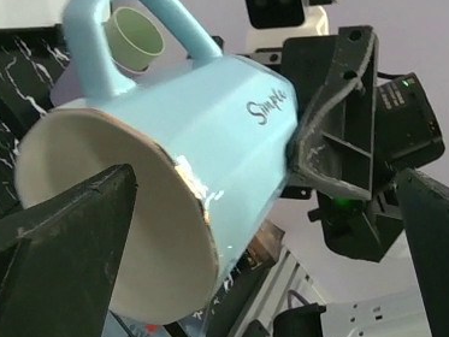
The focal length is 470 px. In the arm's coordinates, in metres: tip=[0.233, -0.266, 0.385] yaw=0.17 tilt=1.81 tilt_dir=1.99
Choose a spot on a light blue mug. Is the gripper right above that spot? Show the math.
Light blue mug: at (204, 125)
Spot straight below the gripper: (231, 205)
Gap right in the picture ≈ -0.021 m
Gap up in the picture ≈ 0.017 m
Picture right, in the arm's axes = (cos(yaw), sin(yaw)) = (cos(0.17), sin(0.17)) = (0.986, 0.169)
Picture up, in the arm's axes = (-sin(yaw), cos(yaw)) = (-0.169, 0.986)
Move = gap right × picture right + gap up × picture up = -0.021 × (0.986, 0.169) + 0.017 × (-0.169, 0.986) = (-0.024, 0.013) m
New position = tip + move = (0.233, -0.266) + (-0.024, 0.013) = (0.209, -0.253) m
Length of the move = √((-0.024)² + 0.013²) = 0.027 m
Lined up (within 0.02 m)? 0.027 ≥ 0.02, so no
